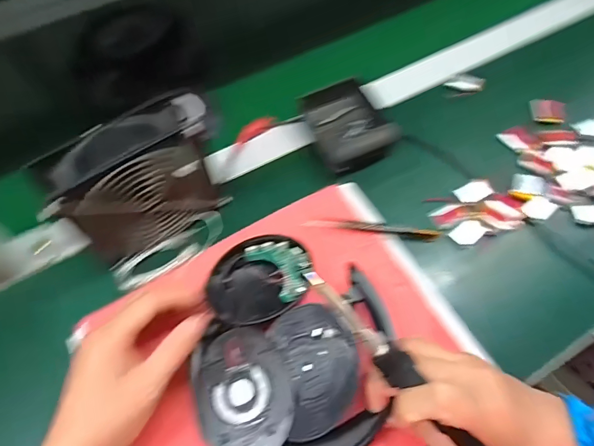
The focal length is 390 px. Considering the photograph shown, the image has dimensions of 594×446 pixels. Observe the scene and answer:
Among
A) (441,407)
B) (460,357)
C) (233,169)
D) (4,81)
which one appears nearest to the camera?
(441,407)

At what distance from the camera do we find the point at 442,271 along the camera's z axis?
0.367m

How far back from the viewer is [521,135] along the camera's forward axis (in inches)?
16.58

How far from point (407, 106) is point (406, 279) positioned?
8.77 inches

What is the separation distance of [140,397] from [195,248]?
139mm

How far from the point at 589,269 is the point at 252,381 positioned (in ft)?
1.057

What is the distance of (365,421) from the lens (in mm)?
274

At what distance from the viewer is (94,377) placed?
241mm

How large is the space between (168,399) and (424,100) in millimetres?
407

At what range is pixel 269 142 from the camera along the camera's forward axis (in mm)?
419

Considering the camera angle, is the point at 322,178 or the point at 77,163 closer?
the point at 77,163

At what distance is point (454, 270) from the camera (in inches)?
14.58

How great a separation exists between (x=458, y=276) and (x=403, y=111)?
0.206m

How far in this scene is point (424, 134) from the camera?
1.501 feet

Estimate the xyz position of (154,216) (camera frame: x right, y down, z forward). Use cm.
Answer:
(-12.2, -0.6, 33.6)

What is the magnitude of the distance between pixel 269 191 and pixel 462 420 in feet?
0.932

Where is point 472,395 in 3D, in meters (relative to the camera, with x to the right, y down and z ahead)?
(0.099, 0.097, 0.221)

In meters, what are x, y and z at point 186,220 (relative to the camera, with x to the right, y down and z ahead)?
(-0.103, -0.002, 0.365)

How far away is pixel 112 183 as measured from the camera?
27.6 cm

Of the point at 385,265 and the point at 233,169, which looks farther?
the point at 233,169

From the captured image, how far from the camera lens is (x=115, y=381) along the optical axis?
245 millimetres

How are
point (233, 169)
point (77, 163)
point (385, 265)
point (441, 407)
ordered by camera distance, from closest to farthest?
point (441, 407) < point (77, 163) < point (385, 265) < point (233, 169)

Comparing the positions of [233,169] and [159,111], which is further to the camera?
[233,169]
